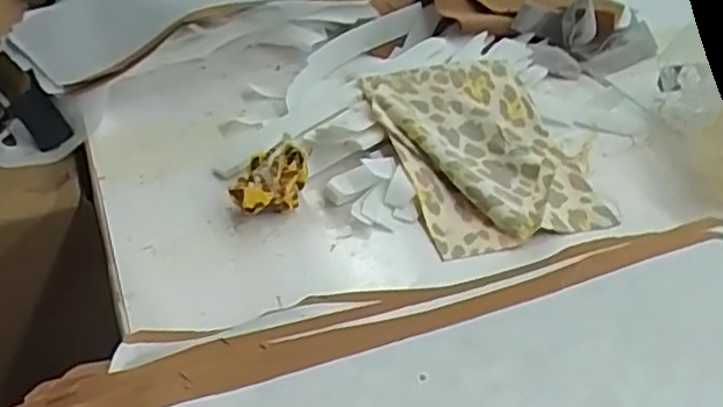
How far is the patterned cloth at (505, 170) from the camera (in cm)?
52.6
